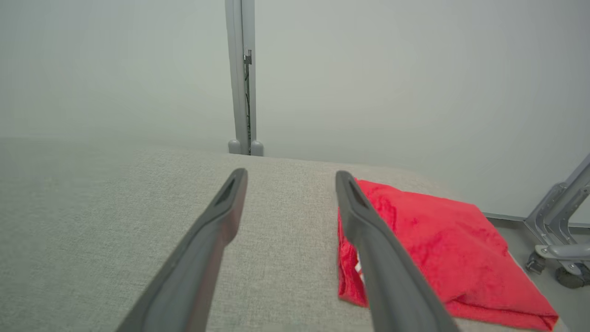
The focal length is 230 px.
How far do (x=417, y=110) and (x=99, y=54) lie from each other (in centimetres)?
87.1

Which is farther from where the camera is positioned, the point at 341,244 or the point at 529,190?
the point at 529,190

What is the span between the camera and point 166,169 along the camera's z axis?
0.36 meters

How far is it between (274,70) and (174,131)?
1.216ft

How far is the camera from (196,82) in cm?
61.4

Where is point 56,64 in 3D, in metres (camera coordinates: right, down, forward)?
(-0.680, -0.278, 0.615)

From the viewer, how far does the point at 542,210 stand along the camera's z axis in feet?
2.25

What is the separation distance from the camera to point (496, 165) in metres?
0.66

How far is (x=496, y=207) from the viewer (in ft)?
2.44

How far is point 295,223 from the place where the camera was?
278mm

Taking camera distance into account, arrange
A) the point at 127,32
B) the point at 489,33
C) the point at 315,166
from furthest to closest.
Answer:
the point at 127,32, the point at 489,33, the point at 315,166

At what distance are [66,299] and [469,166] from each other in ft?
2.91

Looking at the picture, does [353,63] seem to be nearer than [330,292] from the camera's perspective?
No

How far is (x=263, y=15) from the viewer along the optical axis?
1.720 ft

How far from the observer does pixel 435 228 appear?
0.26 meters

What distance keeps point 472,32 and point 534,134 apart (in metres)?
0.36

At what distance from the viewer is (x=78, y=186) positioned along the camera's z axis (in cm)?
30.3

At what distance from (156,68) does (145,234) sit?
20.80 inches

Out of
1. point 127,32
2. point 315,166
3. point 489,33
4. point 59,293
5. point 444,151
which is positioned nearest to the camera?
point 59,293

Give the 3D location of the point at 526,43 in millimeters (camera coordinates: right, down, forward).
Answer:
(531, -269, 488)

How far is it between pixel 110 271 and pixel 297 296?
0.18 m

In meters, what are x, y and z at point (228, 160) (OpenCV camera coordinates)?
(-0.115, -0.002, 0.400)
